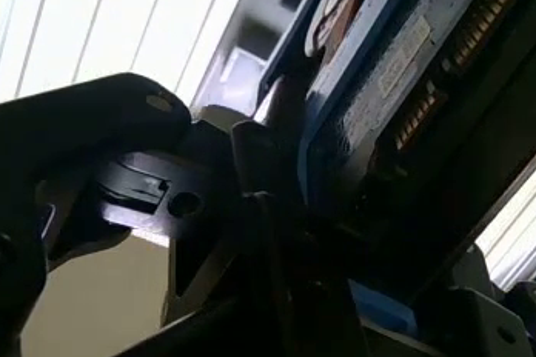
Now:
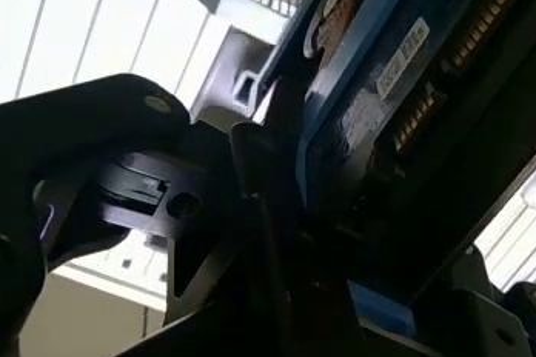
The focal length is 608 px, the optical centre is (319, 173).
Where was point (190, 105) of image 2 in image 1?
[226, 20]
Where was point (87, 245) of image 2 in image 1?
on the gripper
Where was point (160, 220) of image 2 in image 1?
moved
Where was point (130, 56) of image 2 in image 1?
out of view
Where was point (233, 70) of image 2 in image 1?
out of view
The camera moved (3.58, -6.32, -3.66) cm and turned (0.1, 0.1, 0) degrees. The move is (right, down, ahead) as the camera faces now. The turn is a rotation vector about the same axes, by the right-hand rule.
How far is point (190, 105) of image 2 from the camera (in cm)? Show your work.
In image 1: (226, 20)
Lens distortion: small
Without the rotation = (226, 20) rotated by (-0.1, -0.1, 0) degrees = (225, 21)
Parallax in y = 21 - 105 = -84 px
Pixels from centre = 21 - 173 = -152 px
Depth = (focal length × move down - pixels from centre × move ahead) / parallax = (608 × (-6.32) - (-152) × (-3.66)) / (-84) = (-3842.56 - 556.32) / (-84) = -4398.88 / (-84) = 52.4 cm
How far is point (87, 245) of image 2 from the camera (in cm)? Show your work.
In image 1: it moves with the camera, so can't triangulate
Estimated depth ≈ 9.6 cm
